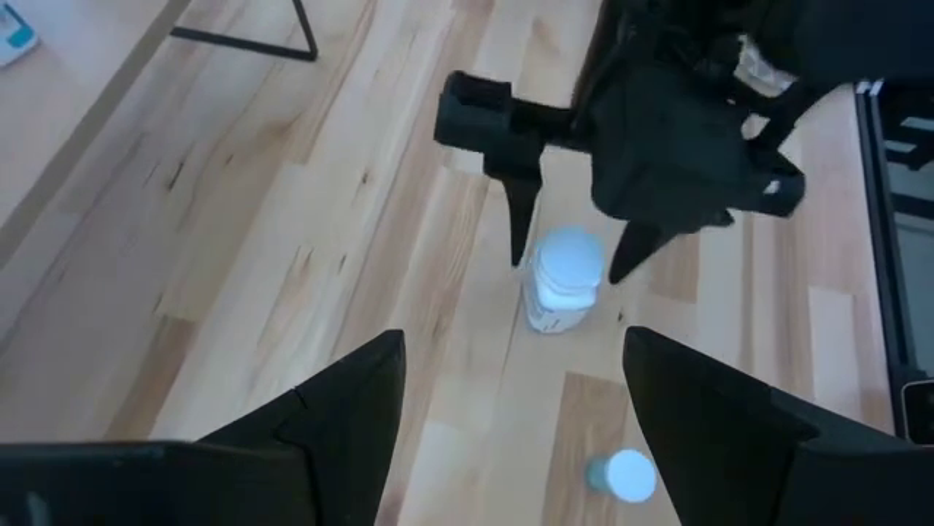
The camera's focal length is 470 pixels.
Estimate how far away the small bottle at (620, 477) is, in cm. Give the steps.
True span: about 2.5 cm
Edge pixels: (614, 494), (631, 451)
Apparent span = sqrt((631 - 614)^2 + (494 - 451)^2) = 46 px
Depth = focal length * true span / apparent span = 470 * 2.5 / 46 = 25.5 cm
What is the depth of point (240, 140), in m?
0.412
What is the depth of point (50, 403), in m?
0.318
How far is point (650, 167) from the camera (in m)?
0.169
